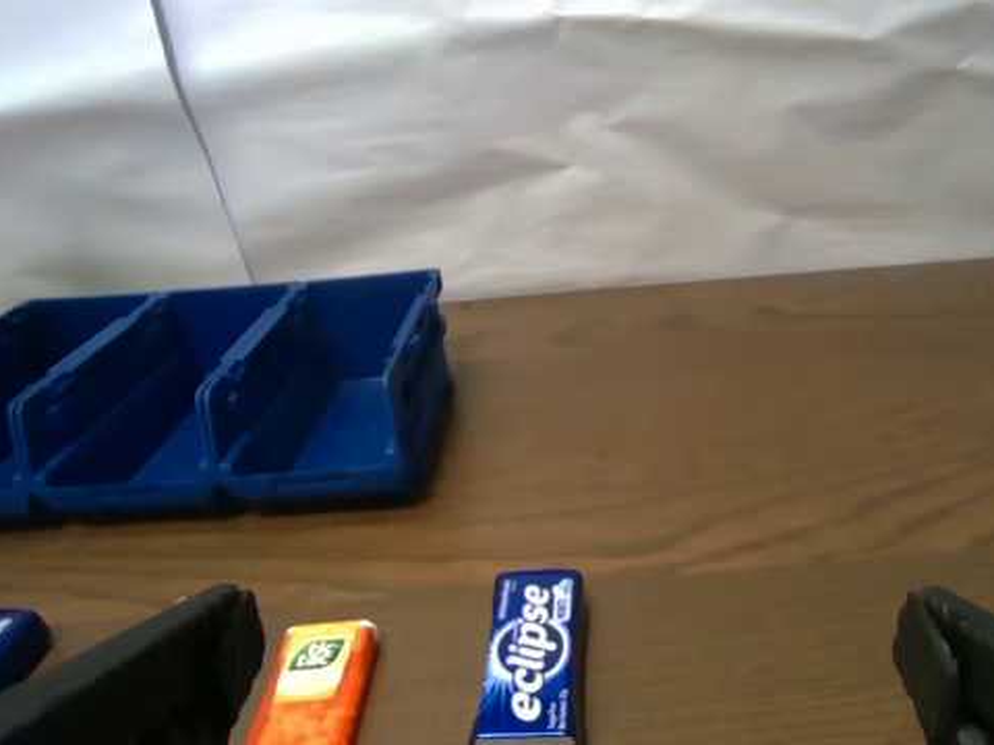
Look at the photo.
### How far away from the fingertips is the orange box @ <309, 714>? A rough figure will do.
Around 21 cm.

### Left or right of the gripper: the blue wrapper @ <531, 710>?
Left.

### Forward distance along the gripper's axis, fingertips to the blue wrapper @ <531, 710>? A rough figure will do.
Around 8 cm.

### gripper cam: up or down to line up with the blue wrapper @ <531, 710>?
Down.

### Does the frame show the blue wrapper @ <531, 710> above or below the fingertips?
Below.

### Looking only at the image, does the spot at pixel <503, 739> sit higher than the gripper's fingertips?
No.

